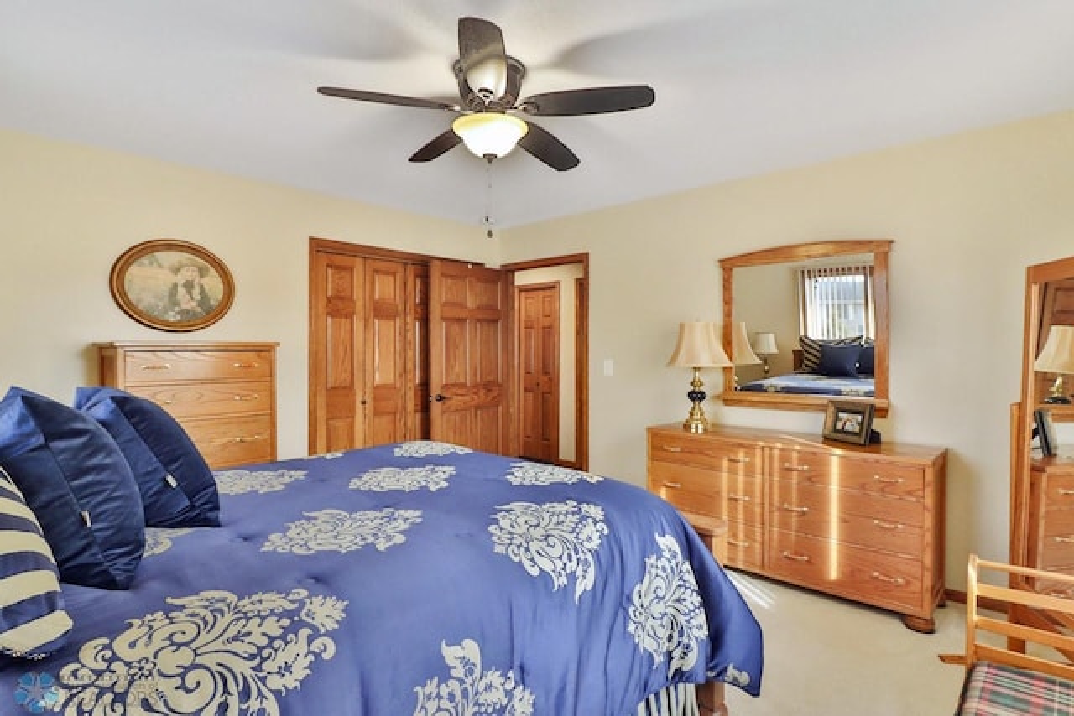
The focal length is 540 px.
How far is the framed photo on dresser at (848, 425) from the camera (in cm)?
285.7
